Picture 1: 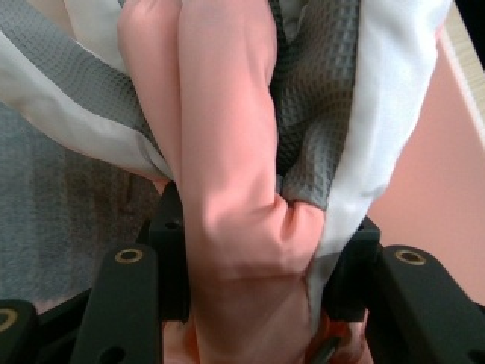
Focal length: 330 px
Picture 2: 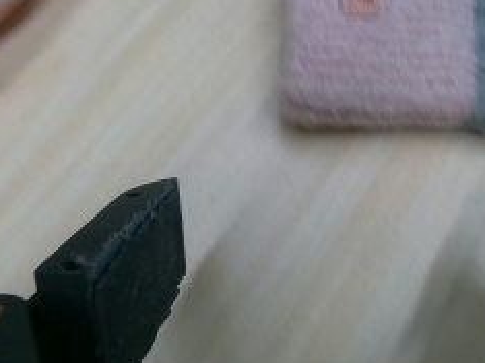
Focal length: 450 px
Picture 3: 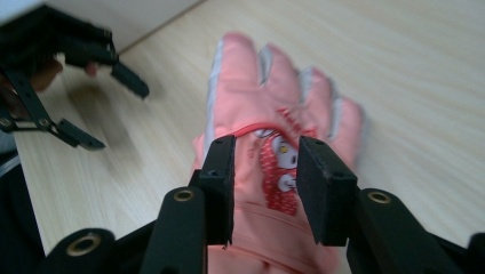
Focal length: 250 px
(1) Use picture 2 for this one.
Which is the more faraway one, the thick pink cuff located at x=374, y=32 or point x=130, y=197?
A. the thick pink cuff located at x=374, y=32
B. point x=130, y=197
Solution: A
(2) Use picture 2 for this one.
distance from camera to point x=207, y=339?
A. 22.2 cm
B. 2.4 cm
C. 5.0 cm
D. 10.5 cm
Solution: D
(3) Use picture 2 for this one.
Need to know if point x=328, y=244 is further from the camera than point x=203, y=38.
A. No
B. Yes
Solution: A
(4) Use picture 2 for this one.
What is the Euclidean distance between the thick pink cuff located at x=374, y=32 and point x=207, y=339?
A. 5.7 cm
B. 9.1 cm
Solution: B
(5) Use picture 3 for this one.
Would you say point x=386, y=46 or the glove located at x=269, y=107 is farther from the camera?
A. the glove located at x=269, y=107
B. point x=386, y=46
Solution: B
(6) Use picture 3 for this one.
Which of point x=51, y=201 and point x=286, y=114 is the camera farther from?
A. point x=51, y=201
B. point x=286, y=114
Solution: A
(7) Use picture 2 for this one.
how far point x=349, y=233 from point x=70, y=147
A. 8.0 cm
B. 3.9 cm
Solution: A
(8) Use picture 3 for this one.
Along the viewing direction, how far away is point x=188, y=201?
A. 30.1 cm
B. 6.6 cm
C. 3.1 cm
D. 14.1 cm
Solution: B
